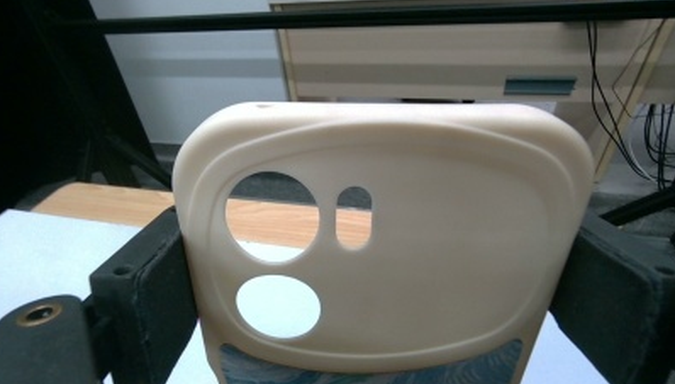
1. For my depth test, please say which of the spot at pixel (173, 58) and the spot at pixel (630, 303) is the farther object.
spot at pixel (173, 58)
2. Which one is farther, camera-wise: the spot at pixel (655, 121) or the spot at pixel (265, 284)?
spot at pixel (655, 121)
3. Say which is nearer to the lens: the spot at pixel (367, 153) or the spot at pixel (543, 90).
spot at pixel (367, 153)
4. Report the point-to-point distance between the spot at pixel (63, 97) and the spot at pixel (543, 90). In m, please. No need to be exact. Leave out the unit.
1.7
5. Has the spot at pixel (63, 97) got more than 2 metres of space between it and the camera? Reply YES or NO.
NO.
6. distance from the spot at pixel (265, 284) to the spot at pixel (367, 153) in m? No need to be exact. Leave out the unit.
0.4
